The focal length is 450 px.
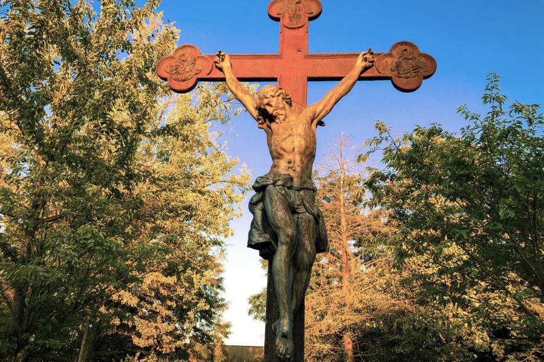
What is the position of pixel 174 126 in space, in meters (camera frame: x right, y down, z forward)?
(-2.42, -1.37, 11.25)

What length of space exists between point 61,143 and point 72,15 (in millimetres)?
2833

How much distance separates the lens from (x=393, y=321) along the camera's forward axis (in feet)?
54.3

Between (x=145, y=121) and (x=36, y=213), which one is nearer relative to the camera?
(x=36, y=213)

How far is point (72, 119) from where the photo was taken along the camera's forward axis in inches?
329

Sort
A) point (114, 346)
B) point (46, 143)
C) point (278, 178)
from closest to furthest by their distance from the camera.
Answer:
point (278, 178) → point (46, 143) → point (114, 346)

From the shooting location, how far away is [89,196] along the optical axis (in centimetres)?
838

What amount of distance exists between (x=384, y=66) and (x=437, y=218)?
599 centimetres

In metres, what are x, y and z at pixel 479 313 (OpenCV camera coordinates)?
(4.51, 2.88, 9.78)

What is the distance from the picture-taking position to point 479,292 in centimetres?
1078

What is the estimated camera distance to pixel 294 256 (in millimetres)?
3199

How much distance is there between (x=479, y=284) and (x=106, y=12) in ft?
33.9

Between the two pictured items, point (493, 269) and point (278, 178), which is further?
point (493, 269)

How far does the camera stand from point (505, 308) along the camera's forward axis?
11.1 metres

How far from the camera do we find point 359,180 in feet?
46.8

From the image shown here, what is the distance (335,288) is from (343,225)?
2598 mm

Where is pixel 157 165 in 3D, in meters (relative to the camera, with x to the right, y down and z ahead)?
(-4.38, -0.59, 17.22)

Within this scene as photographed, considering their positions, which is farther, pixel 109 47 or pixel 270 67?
pixel 109 47

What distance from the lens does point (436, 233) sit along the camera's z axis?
12.8 meters

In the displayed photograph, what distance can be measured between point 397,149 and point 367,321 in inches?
337

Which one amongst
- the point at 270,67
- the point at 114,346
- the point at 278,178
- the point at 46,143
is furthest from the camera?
the point at 114,346

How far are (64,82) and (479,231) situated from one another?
360 inches

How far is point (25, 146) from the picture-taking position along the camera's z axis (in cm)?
955
